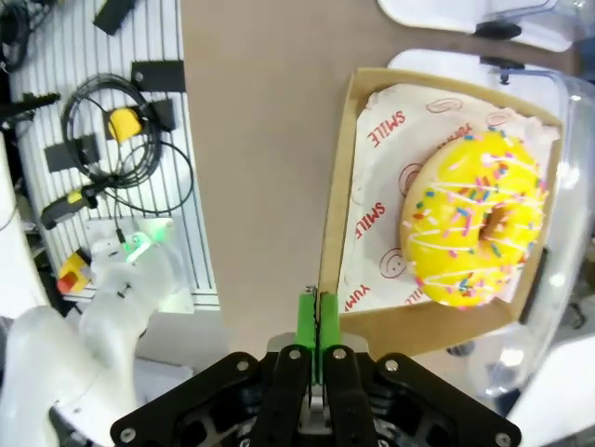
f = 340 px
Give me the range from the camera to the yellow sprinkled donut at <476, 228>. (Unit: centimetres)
Maybe 14.7 centimetres.
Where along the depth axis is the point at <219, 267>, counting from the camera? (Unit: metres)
Maybe 0.519 metres.
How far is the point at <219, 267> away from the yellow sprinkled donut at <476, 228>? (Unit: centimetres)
43.0 centimetres or so.
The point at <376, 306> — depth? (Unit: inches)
The depth is 7.6 inches.
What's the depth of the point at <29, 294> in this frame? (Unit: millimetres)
I'd estimate 673 millimetres.
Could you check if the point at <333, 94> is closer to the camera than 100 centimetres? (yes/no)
Yes.
